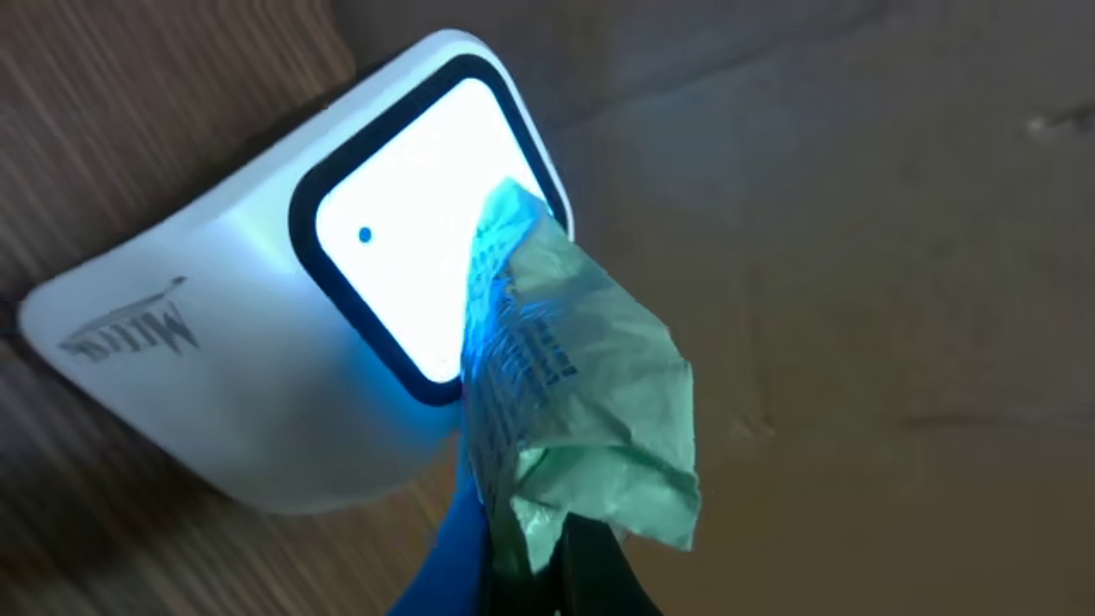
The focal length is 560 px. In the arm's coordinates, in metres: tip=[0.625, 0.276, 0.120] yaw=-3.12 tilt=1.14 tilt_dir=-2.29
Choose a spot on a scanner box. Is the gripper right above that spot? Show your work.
Scanner box: at (257, 385)
Going straight down, the gripper lands at: (541, 509)
Error right in the image ≈ -0.016 m
Error up in the image ≈ 0.024 m
Image right, in the arm's axes = (cos(yaw), sin(yaw)) = (cos(-3.12), sin(-3.12)) = (-1.000, -0.022)
Image up, in the arm's axes = (-sin(yaw), cos(yaw)) = (0.022, -1.000)
Move = error right * image right + error up * image up = -0.016 * (-1.000, -0.022) + 0.024 * (0.022, -1.000) = (0.017, -0.024) m
New position = tip + move = (0.625, 0.276) + (0.017, -0.024) = (0.642, 0.252) m
Distance to move = sqrt(0.017^2 + (-0.024)^2) = 0.029 m
Lined up (within 0.02 m)? 0.029 >= 0.02, so no
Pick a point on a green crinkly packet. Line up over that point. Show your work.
Green crinkly packet: at (589, 402)
Going straight down, the gripper lands at: (541, 509)
Error right in the image ≈ -0.014 m (measured parallel to the ground, though from here the point appears right of the landing spot)
Error up in the image ≈ 0.015 m
Image right, in the arm's axes = (cos(yaw), sin(yaw)) = (cos(-3.12), sin(-3.12)) = (-1.000, -0.022)
Image up, in the arm's axes = (-sin(yaw), cos(yaw)) = (0.022, -1.000)
Move = error right * image right + error up * image up = -0.014 * (-1.000, -0.022) + 0.015 * (0.022, -1.000) = (0.014, -0.015) m
New position = tip + move = (0.625, 0.276) + (0.014, -0.015) = (0.639, 0.261) m
Distance to move = sqrt(0.014^2 + (-0.015)^2) = 0.021 m
Lined up to begin with (within 0.02 m)? 0.021 >= 0.02, so no
